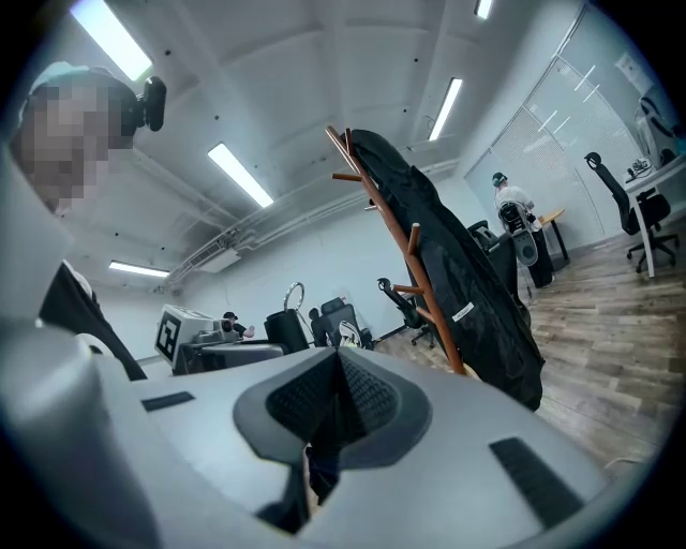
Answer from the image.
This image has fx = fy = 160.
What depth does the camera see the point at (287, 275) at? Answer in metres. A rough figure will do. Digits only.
3.40
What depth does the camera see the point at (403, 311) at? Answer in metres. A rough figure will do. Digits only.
2.18
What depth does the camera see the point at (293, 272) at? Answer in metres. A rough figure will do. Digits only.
3.39
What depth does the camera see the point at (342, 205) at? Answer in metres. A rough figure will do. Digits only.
3.23
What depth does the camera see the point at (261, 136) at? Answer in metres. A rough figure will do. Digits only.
1.89
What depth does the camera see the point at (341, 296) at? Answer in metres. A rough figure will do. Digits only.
3.24
